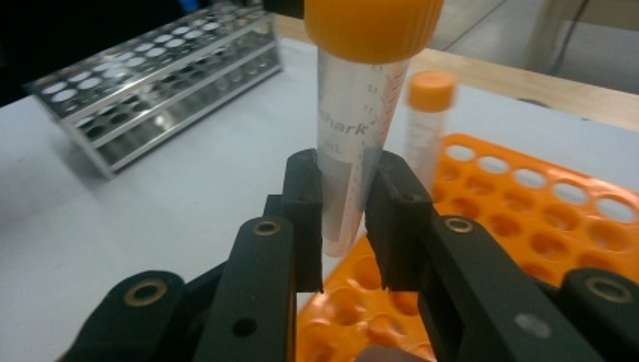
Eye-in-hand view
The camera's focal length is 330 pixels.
distance from the metal rack at [122, 98] to the orange plastic rack at [558, 216] is roughly three hundred fifty-four millimetres
The camera sees the metal rack at [122, 98] at a depth of three hundred three millimetres.
The object referred to as the metal rack at [122, 98] is roughly two hundred thirty-eight millimetres long.
